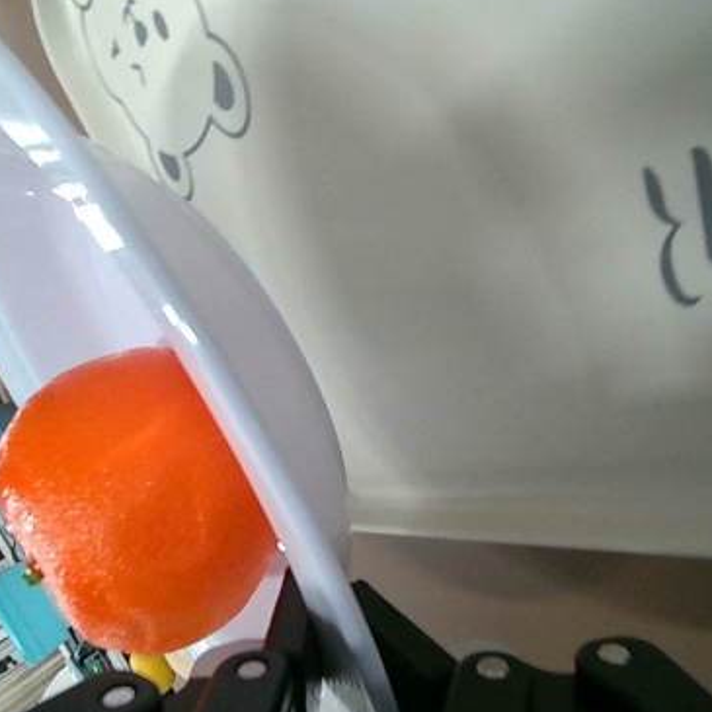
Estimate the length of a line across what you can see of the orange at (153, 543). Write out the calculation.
Real size ≈ 6.6 cm
Edges: (55, 378), (208, 634)
Apparent size = √((208 - 55)² + (634 - 378)²) = 298 px
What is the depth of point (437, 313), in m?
0.227
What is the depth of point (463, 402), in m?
0.237
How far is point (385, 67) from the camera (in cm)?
19.6
